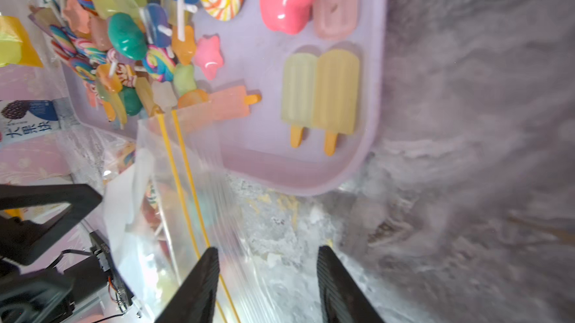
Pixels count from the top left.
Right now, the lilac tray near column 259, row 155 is 0.05 m from the gripper tips.
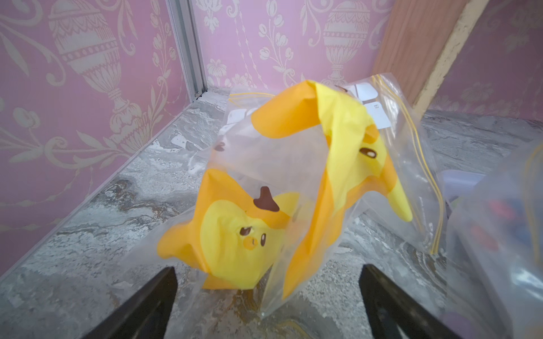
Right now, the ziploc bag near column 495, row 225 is 0.24 m from the gripper tips.
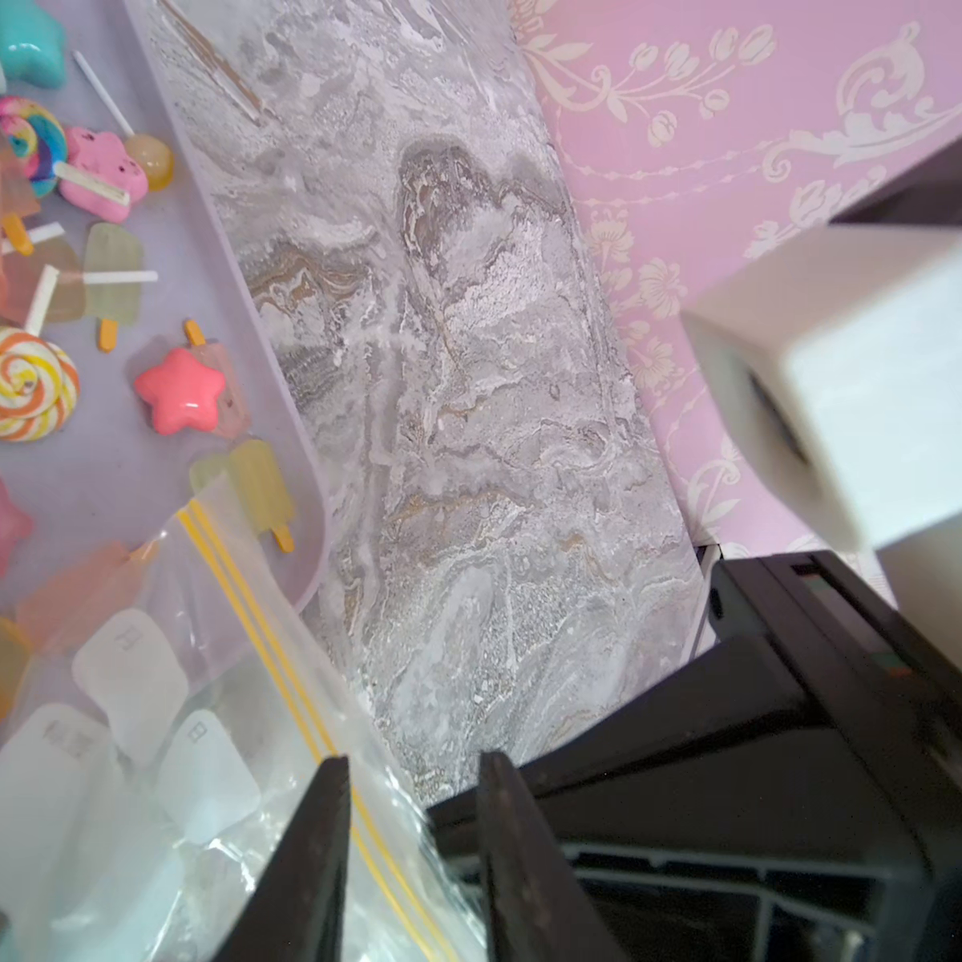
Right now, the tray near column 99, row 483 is 0.11 m from the gripper tips.
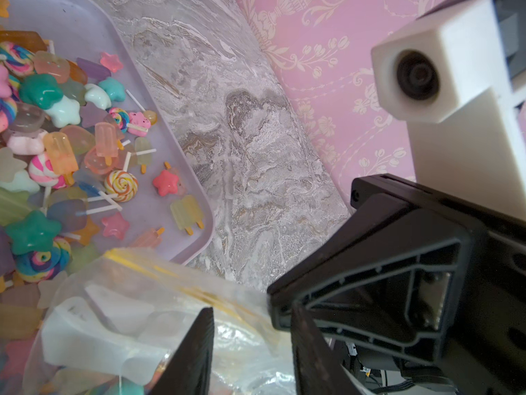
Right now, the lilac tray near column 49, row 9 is 0.30 m from the gripper tips.
